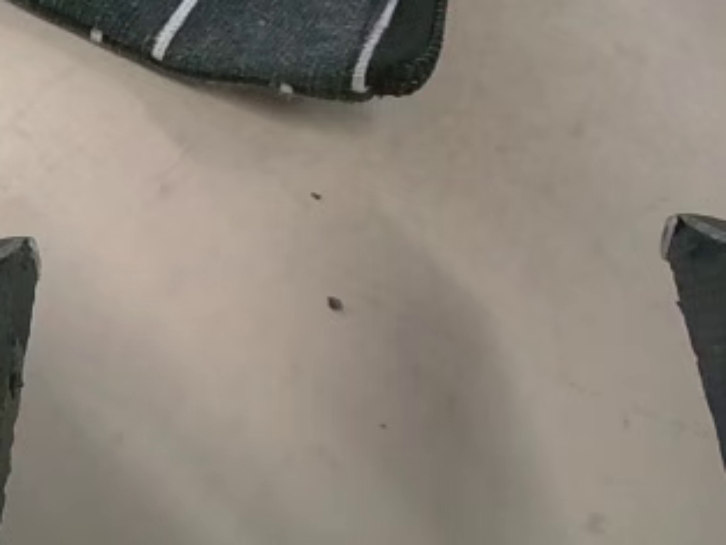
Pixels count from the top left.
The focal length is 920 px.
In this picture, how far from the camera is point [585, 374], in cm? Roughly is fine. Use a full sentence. Point [585, 374] appears at a camera distance of 14 cm.
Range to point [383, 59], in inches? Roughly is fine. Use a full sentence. The z-distance from the camera to point [383, 59] is 5 in.
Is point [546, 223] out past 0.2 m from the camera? No.
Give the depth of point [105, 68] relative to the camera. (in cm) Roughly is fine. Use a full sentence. From the viewpoint of this photo, point [105, 68] is 13 cm away.
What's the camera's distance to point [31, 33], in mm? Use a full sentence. In this image, the depth of point [31, 33] is roughly 131 mm.
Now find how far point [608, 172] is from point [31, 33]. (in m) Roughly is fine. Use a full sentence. The real-world distance between point [31, 33] and point [608, 172] is approximately 0.10 m.
